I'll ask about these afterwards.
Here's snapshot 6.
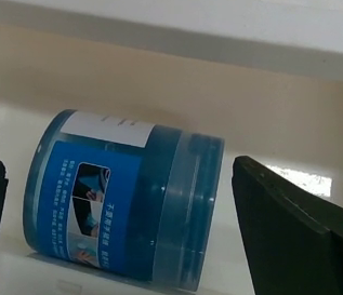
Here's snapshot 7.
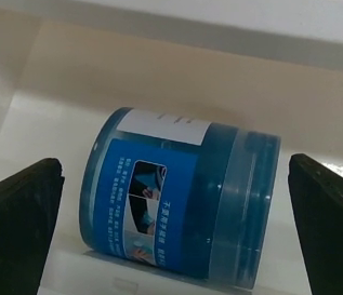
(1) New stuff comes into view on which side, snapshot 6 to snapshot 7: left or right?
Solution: left
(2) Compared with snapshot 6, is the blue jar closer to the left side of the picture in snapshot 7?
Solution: no
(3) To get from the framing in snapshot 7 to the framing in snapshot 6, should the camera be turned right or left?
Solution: right
